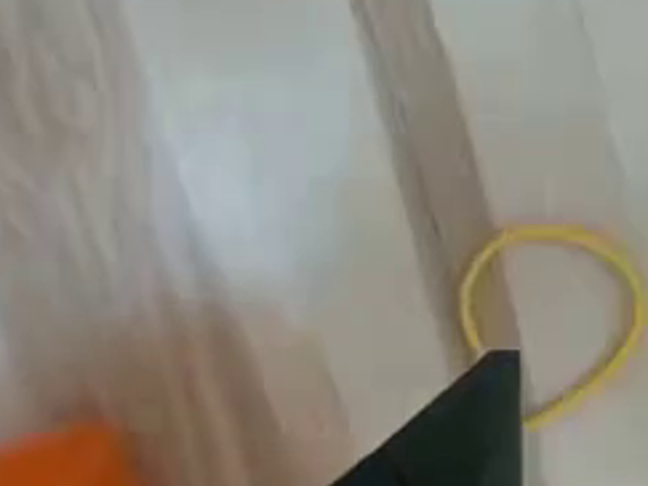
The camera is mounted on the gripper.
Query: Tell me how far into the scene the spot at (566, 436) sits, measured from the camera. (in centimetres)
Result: Approximately 17.1 cm
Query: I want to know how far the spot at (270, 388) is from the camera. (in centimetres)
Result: Approximately 18.4 cm
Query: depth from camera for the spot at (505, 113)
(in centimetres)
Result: Approximately 16.4 cm
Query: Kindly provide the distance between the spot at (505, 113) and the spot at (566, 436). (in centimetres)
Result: Approximately 6.7 cm
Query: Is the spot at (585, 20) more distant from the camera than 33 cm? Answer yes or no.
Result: No
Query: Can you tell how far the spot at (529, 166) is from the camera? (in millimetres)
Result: Approximately 165 mm
